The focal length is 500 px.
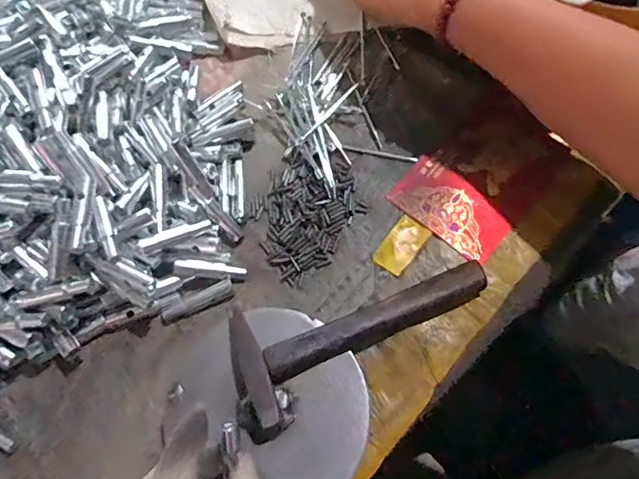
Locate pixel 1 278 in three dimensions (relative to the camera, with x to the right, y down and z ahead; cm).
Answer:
(-19.8, 2.3, 31.8)

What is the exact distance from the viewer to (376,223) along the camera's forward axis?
379 mm

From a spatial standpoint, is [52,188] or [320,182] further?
[320,182]

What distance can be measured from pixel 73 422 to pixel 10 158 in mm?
180

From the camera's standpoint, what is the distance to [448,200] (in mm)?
380

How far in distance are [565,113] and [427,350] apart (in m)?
0.18

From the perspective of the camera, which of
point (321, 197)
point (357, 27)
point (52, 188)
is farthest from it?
point (357, 27)

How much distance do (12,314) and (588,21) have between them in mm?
401

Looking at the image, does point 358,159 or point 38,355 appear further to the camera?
point 358,159

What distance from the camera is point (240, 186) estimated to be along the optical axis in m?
0.39

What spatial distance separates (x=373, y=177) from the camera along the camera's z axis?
15.55 inches

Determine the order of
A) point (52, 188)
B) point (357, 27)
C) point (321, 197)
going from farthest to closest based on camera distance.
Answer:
1. point (357, 27)
2. point (321, 197)
3. point (52, 188)

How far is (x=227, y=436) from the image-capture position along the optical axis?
302 mm

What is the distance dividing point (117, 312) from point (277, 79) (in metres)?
0.23

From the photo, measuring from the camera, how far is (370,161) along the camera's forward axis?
0.40m

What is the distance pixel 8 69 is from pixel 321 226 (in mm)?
257

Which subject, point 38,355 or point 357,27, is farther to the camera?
point 357,27

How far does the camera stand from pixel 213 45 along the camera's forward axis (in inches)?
17.12

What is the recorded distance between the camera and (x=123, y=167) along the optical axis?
1.199 ft

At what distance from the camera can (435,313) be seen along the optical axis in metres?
0.35

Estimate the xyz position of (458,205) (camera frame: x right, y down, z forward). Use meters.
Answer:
(0.106, -0.027, 0.377)

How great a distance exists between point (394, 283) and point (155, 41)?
0.926 ft

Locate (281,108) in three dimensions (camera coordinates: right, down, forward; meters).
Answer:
(-0.031, -0.109, 0.407)
